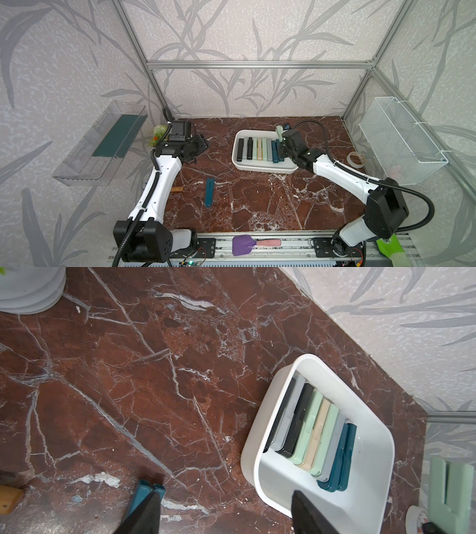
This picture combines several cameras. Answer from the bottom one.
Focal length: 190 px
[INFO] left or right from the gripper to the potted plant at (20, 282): left
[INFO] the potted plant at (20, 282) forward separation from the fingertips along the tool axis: 4.8 inches
